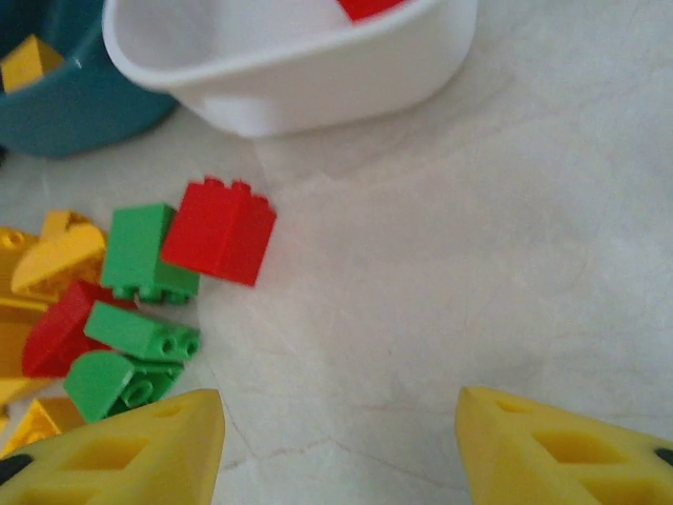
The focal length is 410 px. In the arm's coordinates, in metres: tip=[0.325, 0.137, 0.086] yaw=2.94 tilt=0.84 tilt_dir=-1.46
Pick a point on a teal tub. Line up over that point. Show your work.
Teal tub: at (85, 107)
Going straight down, the gripper lands at: (402, 403)
Offset right in the image ≈ -0.146 m
Offset up in the image ≈ 0.145 m
Image right, in the arm's axes = (cos(yaw), sin(yaw)) = (cos(2.94), sin(2.94)) = (-0.980, 0.200)
Image up, in the arm's axes = (-sin(yaw), cos(yaw)) = (-0.200, -0.980)
Move = offset right · image right + offset up · image up = -0.146 · (-0.980, 0.200) + 0.145 · (-0.200, -0.980) = (0.114, -0.171) m
Goal = tip + move = (0.325, 0.137) + (0.114, -0.171) = (0.439, -0.034) m
Length of the move = √(0.114² + (-0.171)²) = 0.206 m
Lined up already (within 0.02 m)? 0.206 ≥ 0.02, so no
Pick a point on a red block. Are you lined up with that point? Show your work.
Red block: at (223, 225)
Going straight down, the gripper lands at: (402, 403)
Offset right in the image ≈ -0.063 m
Offset up in the image ≈ 0.071 m
Image right, in the arm's axes = (cos(yaw), sin(yaw)) = (cos(2.94), sin(2.94)) = (-0.980, 0.200)
Image up, in the arm's axes = (-sin(yaw), cos(yaw)) = (-0.200, -0.980)
Move = offset right · image right + offset up · image up = -0.063 · (-0.980, 0.200) + 0.071 · (-0.200, -0.980) = (0.048, -0.082) m
Goal = tip + move = (0.325, 0.137) + (0.048, -0.082) = (0.373, 0.055) m
Length of the move = √(0.048² + (-0.082)²) = 0.095 m
Lined up (within 0.02 m)? 0.095 ≥ 0.02, so no
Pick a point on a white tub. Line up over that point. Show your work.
White tub: at (263, 67)
Going straight down, the gripper lands at: (402, 403)
Offset right in the image ≈ -0.028 m
Offset up in the image ≈ 0.111 m
Image right, in the arm's axes = (cos(yaw), sin(yaw)) = (cos(2.94), sin(2.94)) = (-0.980, 0.200)
Image up, in the arm's axes = (-sin(yaw), cos(yaw)) = (-0.200, -0.980)
Move = offset right · image right + offset up · image up = -0.028 · (-0.980, 0.200) + 0.111 · (-0.200, -0.980) = (0.005, -0.114) m
Goal = tip + move = (0.325, 0.137) + (0.005, -0.114) = (0.330, 0.023) m
Length of the move = √(0.005² + (-0.114)²) = 0.114 m
Lined up already (within 0.02 m)? 0.114 ≥ 0.02, so no
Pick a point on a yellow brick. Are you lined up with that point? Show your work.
Yellow brick: at (34, 58)
Going straight down, the gripper lands at: (402, 403)
Offset right in the image ≈ -0.211 m
Offset up in the image ≈ 0.205 m
Image right, in the arm's axes = (cos(yaw), sin(yaw)) = (cos(2.94), sin(2.94)) = (-0.980, 0.200)
Image up, in the arm's axes = (-sin(yaw), cos(yaw)) = (-0.200, -0.980)
Move = offset right · image right + offset up · image up = -0.211 · (-0.980, 0.200) + 0.205 · (-0.200, -0.980) = (0.166, -0.243) m
Goal = tip + move = (0.325, 0.137) + (0.166, -0.243) = (0.491, -0.106) m
Length of the move = √(0.166² + (-0.243)²) = 0.294 m
Lined up (within 0.02 m)? 0.294 ≥ 0.02, so no
